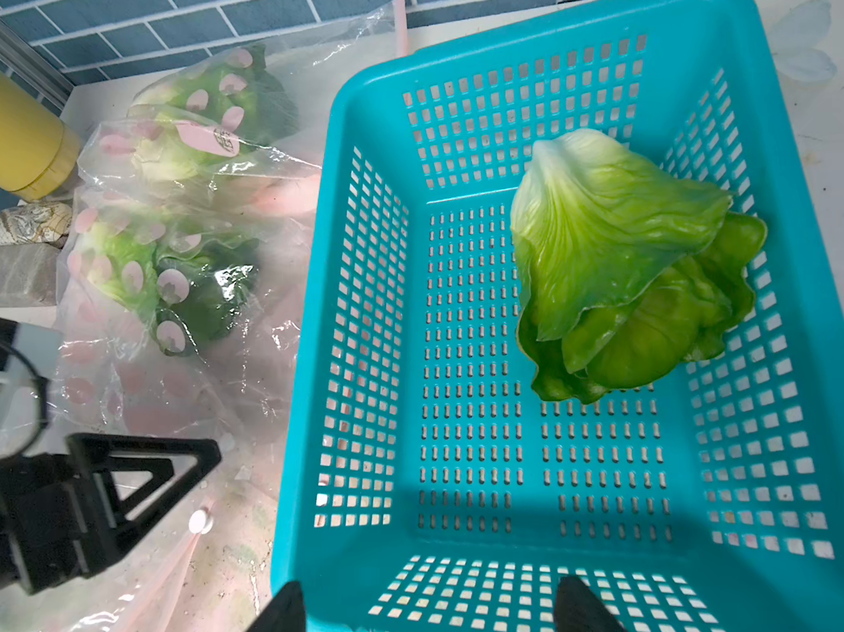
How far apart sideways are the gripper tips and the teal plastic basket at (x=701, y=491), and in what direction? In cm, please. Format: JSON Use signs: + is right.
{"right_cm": 16.7}
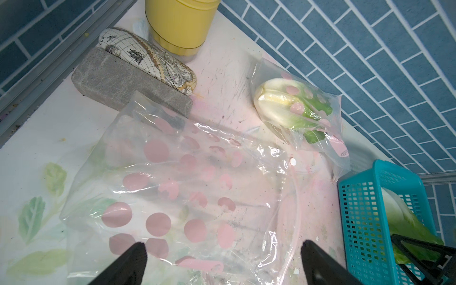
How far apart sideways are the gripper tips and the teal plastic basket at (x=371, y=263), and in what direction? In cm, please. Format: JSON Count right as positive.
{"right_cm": 32.0}
